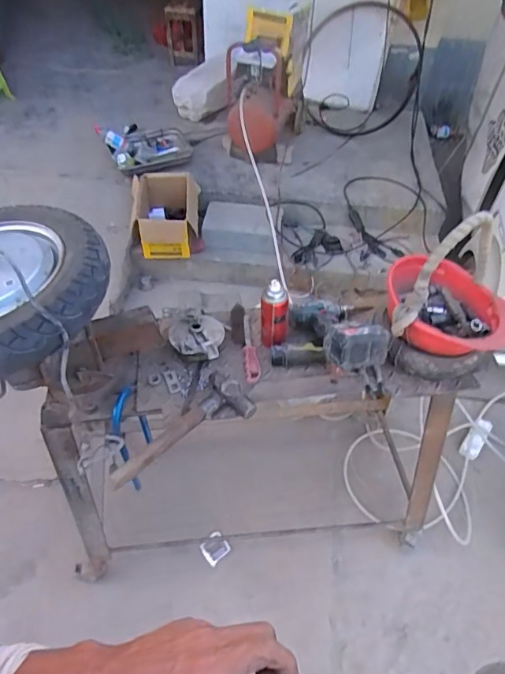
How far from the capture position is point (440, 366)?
102.4 centimetres

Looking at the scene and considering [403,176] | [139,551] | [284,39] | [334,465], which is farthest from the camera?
[403,176]

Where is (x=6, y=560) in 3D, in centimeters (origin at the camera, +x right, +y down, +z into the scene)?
(-86.0, 78.2, 160.7)

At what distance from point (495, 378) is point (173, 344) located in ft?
4.991

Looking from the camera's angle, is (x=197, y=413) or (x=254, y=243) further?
(x=254, y=243)

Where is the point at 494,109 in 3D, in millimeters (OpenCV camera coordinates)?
(1239, -1168, 2424)

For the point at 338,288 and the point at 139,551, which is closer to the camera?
the point at 139,551

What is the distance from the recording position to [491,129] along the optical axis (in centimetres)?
237.1

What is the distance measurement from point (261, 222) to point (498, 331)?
129.7 cm

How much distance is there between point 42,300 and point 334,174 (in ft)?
6.484

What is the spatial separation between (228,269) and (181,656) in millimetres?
1882

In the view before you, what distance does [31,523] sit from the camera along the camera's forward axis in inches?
65.52

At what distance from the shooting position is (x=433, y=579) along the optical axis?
1.518 metres

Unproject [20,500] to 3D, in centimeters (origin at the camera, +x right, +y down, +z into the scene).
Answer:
(-85.8, 60.2, 169.9)

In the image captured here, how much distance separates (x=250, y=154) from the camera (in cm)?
230.0

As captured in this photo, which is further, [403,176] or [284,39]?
[403,176]

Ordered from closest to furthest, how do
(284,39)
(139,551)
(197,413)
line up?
(197,413) → (139,551) → (284,39)

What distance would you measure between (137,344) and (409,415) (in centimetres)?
132.9

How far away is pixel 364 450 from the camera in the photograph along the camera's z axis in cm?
179.7

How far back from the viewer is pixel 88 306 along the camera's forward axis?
76.7cm

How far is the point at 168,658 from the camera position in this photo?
0.350 meters

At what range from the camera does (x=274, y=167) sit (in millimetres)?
2401

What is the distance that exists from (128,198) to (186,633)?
83.81 inches
